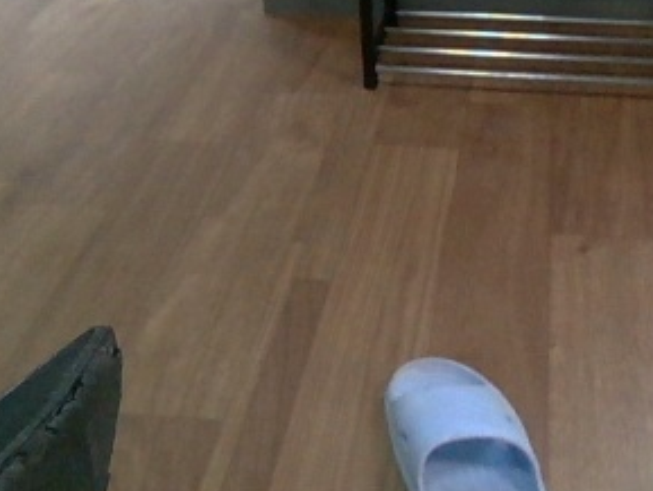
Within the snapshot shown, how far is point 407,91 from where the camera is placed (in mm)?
1184

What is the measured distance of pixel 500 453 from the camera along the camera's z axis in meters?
0.70

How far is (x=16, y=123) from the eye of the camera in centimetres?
117.8

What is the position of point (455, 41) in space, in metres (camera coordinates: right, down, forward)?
(0.188, -0.297, 1.284)

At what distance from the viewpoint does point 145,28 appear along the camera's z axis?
4.541 ft

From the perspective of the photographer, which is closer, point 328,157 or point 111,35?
point 328,157

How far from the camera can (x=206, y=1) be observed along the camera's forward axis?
1462 millimetres

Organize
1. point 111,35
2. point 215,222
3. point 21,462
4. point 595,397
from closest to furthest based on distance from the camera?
1. point 21,462
2. point 595,397
3. point 215,222
4. point 111,35

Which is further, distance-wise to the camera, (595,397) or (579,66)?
(579,66)

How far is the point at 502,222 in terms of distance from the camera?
0.95 meters

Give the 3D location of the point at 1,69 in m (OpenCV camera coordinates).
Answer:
(-0.457, -0.251, 1.302)

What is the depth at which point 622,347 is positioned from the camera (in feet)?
2.60

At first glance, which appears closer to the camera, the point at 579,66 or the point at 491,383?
the point at 491,383

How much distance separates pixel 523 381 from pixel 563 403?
0.04m

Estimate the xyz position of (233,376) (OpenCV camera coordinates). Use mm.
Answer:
(-78, 112, 810)

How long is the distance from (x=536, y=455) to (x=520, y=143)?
0.46m

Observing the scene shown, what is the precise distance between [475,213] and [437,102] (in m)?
0.24

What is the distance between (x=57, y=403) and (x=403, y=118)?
1060mm

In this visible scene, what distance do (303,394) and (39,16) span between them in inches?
36.28

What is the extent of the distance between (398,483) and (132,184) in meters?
0.50

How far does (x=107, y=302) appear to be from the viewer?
0.90m

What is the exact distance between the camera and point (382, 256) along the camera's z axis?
91.9cm

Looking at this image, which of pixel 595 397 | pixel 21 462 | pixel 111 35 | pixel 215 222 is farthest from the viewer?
pixel 111 35
